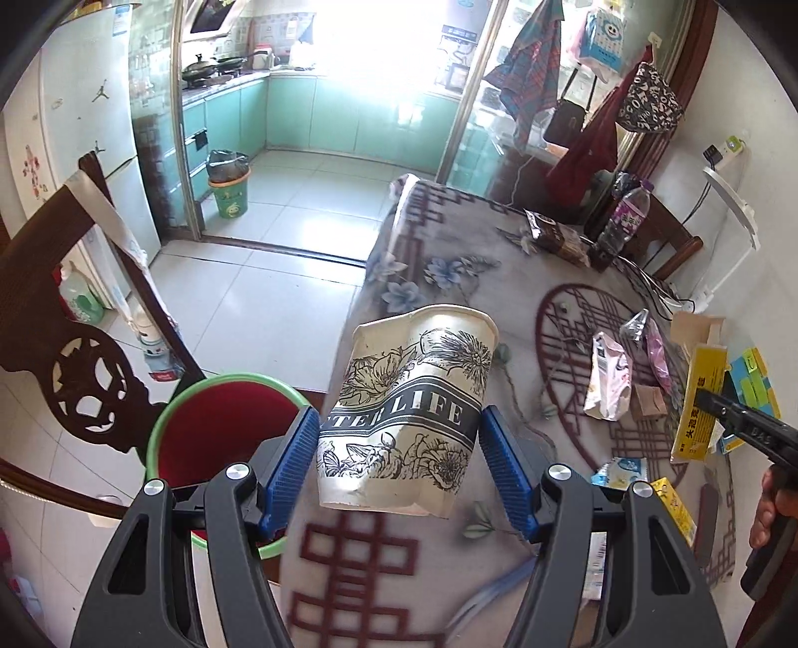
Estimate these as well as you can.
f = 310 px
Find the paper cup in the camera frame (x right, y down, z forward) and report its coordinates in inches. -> 0.2, 1.0, 3.9
